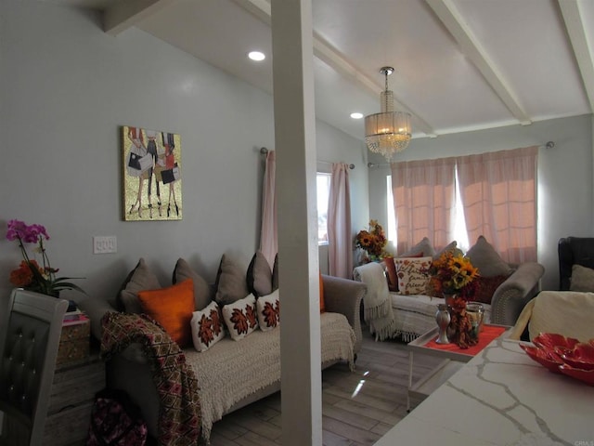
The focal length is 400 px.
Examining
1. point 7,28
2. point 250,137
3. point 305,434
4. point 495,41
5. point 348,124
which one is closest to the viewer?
point 305,434

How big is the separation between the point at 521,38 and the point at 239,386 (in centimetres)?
296

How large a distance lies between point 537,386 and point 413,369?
2548mm

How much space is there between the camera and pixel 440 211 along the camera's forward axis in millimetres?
4922

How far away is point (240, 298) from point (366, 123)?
178cm

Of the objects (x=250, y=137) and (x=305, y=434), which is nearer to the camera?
(x=305, y=434)

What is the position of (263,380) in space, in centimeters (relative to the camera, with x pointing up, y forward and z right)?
(-102, 260, -22)

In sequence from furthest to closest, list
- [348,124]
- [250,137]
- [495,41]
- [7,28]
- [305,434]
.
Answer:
[348,124] → [250,137] → [495,41] → [7,28] → [305,434]

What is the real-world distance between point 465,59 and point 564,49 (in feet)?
2.14

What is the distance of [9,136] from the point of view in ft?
7.73

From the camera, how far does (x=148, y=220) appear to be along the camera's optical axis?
300 centimetres

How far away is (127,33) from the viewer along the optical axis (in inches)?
114

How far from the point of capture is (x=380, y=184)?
5.54 meters

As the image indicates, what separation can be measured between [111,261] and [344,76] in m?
2.41

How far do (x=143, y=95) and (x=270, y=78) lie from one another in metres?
1.19

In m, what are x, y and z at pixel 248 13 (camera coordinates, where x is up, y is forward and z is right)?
(1.40, 2.68, -0.33)

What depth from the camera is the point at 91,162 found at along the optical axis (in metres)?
2.71

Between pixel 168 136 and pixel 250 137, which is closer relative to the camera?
pixel 168 136

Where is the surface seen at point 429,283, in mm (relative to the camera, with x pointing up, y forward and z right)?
(-407, 2689, 887)

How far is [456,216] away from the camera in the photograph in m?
4.85

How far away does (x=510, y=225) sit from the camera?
4434 mm

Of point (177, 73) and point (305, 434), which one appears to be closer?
point (305, 434)

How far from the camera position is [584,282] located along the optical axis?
3.54 meters
